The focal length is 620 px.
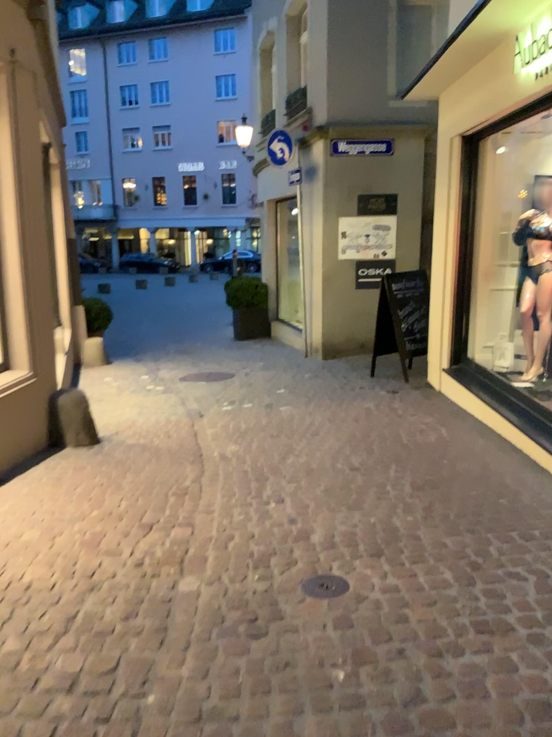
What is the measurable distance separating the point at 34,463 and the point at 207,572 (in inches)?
85.2

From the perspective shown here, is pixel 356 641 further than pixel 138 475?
No

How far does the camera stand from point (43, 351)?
182 inches

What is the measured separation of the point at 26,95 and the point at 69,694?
4.03 metres

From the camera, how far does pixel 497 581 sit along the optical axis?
2.60 metres

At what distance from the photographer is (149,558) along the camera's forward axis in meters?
2.94

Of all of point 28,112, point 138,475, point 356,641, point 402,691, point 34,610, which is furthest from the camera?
point 28,112

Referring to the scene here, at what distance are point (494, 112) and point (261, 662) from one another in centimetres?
412

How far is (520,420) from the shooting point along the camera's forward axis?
15.4 feet

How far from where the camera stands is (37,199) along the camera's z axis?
456 centimetres

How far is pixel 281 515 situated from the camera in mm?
3438

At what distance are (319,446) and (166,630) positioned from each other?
2.44 m

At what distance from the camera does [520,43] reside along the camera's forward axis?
3.95 m

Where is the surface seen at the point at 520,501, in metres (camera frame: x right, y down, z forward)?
(1.38, 0.79, 3.46)

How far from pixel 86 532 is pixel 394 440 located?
2433 mm

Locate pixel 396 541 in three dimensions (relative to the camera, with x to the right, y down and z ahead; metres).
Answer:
(0.60, 0.89, 3.04)

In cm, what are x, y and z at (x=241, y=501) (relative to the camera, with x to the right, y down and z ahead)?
(-20, 84, 367)

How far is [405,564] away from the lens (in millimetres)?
2797

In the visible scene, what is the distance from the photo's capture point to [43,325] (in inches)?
182

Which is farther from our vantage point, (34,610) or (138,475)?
(138,475)

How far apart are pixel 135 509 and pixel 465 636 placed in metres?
2.00

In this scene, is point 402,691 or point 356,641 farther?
point 356,641

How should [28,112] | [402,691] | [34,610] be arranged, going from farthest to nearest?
[28,112] → [34,610] → [402,691]
